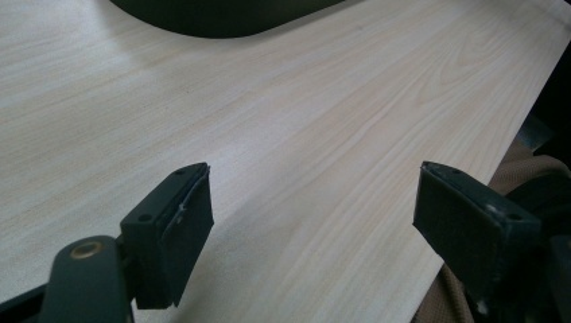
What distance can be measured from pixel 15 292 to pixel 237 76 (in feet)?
0.47

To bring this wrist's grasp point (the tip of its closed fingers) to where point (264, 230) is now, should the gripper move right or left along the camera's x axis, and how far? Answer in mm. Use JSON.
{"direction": "left", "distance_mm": 20}

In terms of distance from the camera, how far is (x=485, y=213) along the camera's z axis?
6.7 centimetres

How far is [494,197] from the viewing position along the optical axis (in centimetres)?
7.2

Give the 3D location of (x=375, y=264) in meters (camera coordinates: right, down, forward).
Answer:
(0.046, 0.052, 0.149)

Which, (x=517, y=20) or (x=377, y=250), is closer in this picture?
(x=377, y=250)

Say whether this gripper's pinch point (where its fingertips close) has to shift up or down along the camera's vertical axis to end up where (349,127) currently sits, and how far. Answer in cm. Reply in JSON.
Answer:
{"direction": "up", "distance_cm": 3.0}

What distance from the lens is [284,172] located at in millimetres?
159

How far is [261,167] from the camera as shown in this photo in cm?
15.6

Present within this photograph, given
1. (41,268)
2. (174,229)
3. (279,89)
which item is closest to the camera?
(174,229)

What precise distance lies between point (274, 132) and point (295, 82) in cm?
4.5

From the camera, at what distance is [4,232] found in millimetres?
112

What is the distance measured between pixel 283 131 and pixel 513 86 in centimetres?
24.2

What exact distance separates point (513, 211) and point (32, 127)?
0.18 meters

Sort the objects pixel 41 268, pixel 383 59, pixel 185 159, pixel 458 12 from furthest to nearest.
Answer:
1. pixel 458 12
2. pixel 383 59
3. pixel 185 159
4. pixel 41 268

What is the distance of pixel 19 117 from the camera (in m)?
0.13

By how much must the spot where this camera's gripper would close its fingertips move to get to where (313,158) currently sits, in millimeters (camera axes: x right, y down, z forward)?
(6, -10, 55)

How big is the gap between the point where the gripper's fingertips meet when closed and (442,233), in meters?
0.05

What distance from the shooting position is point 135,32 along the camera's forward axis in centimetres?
17.4

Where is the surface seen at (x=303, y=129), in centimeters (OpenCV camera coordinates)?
(1.1, -1.9, 17.6)

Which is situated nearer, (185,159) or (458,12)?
(185,159)

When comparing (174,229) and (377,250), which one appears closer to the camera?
(174,229)

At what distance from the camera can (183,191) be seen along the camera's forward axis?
3.09 inches

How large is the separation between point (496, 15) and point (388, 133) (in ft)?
0.90

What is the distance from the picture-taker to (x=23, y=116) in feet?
0.44

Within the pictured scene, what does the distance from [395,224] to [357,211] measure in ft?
0.08

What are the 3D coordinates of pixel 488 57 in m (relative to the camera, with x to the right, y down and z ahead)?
(0.199, -0.103, 0.284)
